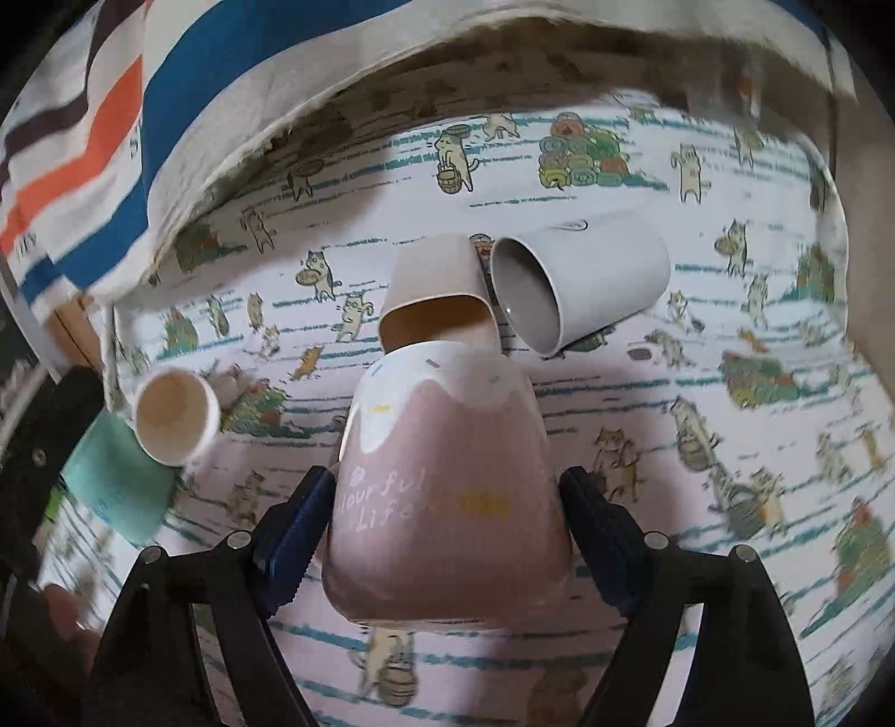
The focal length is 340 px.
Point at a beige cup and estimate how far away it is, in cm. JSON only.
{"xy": [436, 271], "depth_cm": 20.5}
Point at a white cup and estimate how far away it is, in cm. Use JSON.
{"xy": [564, 281], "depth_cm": 17.4}
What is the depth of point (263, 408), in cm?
25.5
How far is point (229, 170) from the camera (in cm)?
14.9
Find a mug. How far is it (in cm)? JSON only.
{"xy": [448, 526], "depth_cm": 8.1}
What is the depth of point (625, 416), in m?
0.179
